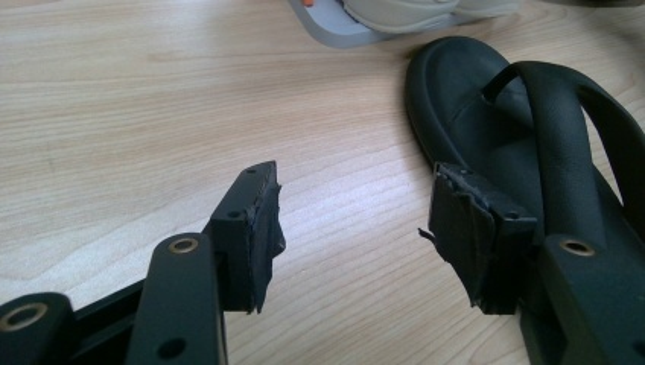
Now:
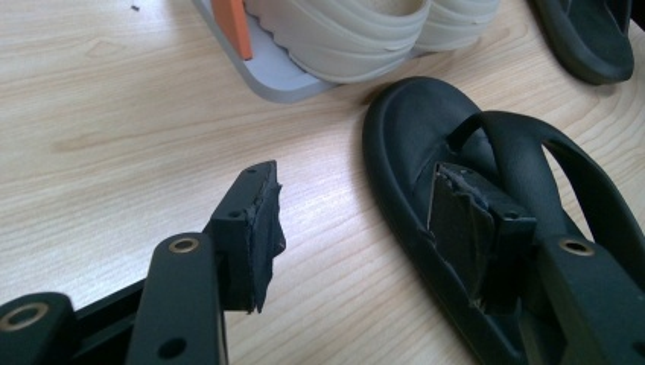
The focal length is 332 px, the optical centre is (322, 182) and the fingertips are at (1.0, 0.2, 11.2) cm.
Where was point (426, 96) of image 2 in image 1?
[464, 52]
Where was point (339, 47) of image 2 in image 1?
out of view
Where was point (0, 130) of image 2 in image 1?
[108, 39]
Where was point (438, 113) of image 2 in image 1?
[475, 68]
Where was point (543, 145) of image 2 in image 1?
[575, 91]
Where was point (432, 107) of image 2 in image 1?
[469, 62]
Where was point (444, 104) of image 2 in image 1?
[481, 60]
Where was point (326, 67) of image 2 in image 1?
[377, 16]
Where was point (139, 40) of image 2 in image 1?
out of view
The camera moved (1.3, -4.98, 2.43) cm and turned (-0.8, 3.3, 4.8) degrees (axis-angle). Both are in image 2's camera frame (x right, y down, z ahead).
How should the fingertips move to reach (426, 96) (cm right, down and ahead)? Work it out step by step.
In image 1: (464, 52)
Lens distortion: small
With the camera's turn undone = (464, 52) rotated by (0.8, -3.3, -4.8) degrees = (431, 39)
Shift in y = 39 - 96 = -57 px
Pixels from centre = 39 - 182 = -143 px
Depth = (focal length * move down - pixels from centre * move ahead) / shift = (332 * (-4.98) - (-143) * 2.43) / (-57) = (-1653.36 - (-347.49)) / (-57) = -1305.87 / (-57) = 22.9 cm
Right of the camera = (x - centre x) * depth / focal length = (426 - 322) * 22.9 / 332 = 7.2 cm
Down from the camera = (y - centre y) * depth / focal length = (96 - 182) * 22.9 / 332 = -5.9 cm
Offset = (right, down, depth) - fingertips = (7.2, -5.9, 22.9) - (1.0, 0.2, 11.2) = (6.2, -6.1, 11.7) cm
Would the fingertips close on that exact spot? no
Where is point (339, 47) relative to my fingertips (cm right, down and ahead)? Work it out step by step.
In image 1: out of view, so can't triangulate
Depth by eye ~ 19.0 cm
Right of the camera = (x - centre x) * depth / focal length = (339 - 322) * 19.0 / 332 = 1.0 cm
Down from the camera = (y - centre y) * depth / focal length = (47 - 182) * 19.0 / 332 = -7.7 cm
Offset = (right, down, depth) - fingertips = (1.0, -7.7, 19.0) - (1.0, 0.2, 11.2) = (0.0, -7.9, 7.8) cm
Would the fingertips close on that exact spot? no
